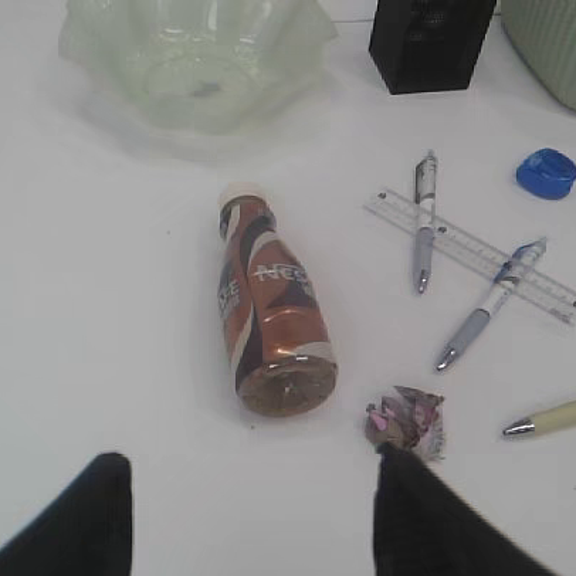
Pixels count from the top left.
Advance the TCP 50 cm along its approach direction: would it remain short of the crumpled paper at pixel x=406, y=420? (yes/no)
no
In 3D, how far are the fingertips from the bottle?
26.0 cm
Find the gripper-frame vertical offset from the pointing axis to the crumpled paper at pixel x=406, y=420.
11.7 cm down
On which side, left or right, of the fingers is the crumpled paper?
right
